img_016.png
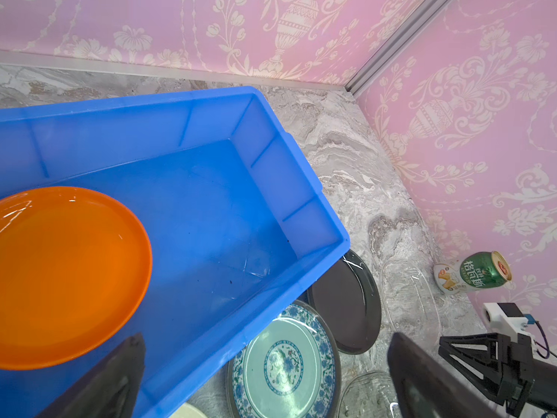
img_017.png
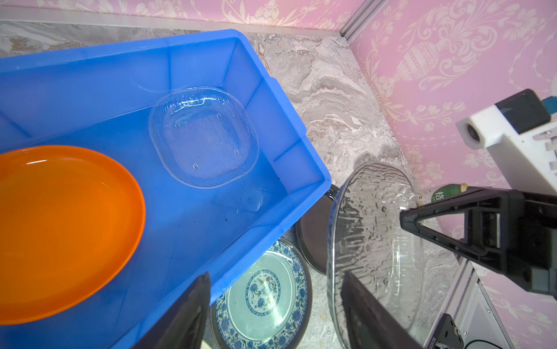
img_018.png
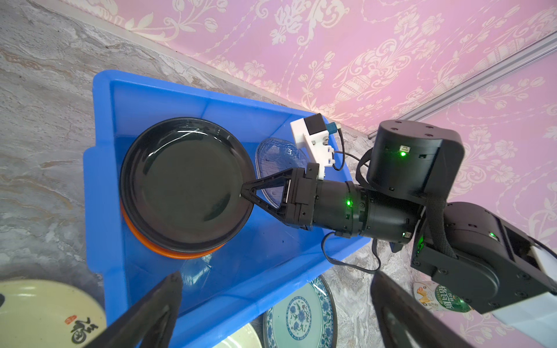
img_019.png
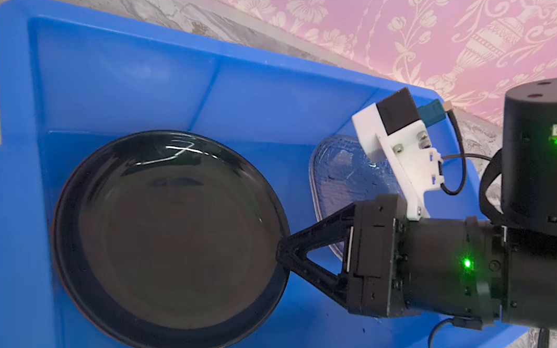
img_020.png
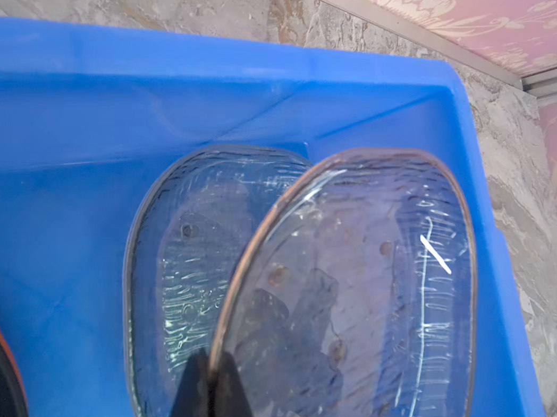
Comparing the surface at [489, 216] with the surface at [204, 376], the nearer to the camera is the surface at [204, 376].
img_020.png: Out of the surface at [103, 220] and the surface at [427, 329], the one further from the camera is the surface at [427, 329].
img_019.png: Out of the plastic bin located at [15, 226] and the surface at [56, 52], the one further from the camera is the surface at [56, 52].
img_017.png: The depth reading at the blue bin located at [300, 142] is 270 millimeters.
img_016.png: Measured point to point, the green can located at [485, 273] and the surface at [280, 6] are 581 millimeters apart.
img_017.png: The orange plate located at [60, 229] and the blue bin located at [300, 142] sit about 276 millimeters from each other.
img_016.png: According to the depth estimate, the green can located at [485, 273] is 489 millimeters from the camera.
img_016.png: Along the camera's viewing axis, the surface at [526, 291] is 586 millimeters out.
